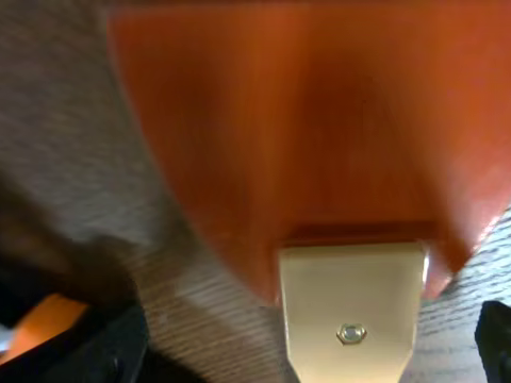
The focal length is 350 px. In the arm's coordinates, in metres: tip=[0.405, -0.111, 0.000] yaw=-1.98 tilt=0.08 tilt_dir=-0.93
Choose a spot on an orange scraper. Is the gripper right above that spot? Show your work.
Orange scraper: at (345, 117)
Where the gripper would land: (307, 316)
Offset right in the picture ≈ 0.009 m
Offset up in the picture ≈ 0.053 m
Picture right, in the arm's axes = (cos(yaw), sin(yaw)) = (cos(-1.98), sin(-1.98)) = (-0.398, -0.917)
Picture up, in the arm's axes = (-sin(yaw), cos(yaw)) = (0.917, -0.398)
Move = offset right · picture right + offset up · picture up = 0.009 · (-0.398, -0.917) + 0.053 · (0.917, -0.398) = (0.045, -0.029) m
New position = tip + move = (0.405, -0.111) + (0.045, -0.029) = (0.450, -0.140) m
Length of the move = √(0.045² + (-0.029)²) = 0.054 m
Lined up (within 0.02 m)? 0.054 ≥ 0.02, so no
